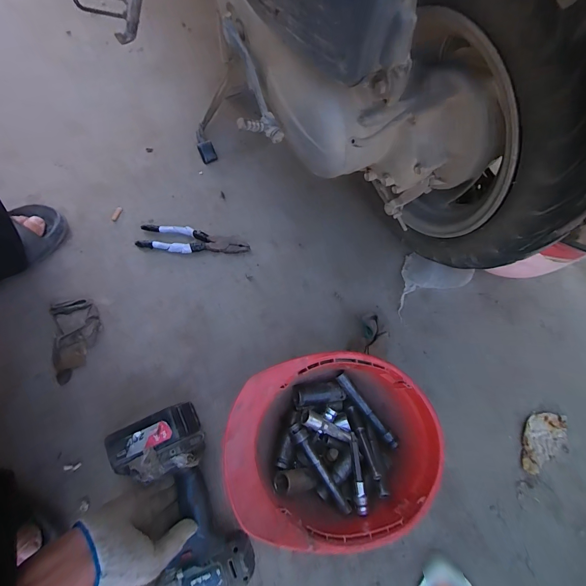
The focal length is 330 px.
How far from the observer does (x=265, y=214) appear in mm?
652

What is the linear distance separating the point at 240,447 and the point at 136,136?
639mm

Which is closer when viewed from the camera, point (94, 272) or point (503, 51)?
point (503, 51)

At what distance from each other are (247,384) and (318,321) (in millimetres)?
223

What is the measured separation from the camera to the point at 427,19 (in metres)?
0.347

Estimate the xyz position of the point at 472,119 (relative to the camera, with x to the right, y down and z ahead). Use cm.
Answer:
(21.3, -20.6, 39.0)

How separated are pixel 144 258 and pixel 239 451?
0.400 meters

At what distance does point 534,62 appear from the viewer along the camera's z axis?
28.1cm

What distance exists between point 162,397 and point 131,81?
677 millimetres

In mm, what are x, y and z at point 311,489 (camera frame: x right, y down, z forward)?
(25, 267, 447)

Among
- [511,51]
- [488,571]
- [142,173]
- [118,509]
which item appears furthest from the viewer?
[142,173]

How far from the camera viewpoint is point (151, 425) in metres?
0.444

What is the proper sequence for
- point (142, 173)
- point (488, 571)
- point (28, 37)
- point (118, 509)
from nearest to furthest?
point (118, 509) < point (488, 571) < point (142, 173) < point (28, 37)

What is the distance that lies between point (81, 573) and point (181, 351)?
0.951 feet

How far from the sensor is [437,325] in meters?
0.596

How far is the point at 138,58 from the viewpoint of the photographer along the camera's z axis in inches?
29.59

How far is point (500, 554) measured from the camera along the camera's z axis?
46.7cm

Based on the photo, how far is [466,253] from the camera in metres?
0.449

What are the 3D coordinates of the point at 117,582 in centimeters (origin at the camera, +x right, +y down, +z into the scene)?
(-18.6, 30.7, 34.9)

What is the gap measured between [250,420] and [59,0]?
1.062 m

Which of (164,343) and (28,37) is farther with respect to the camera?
(28,37)

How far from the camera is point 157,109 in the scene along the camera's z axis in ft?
2.290

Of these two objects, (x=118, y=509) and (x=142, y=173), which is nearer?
(x=118, y=509)
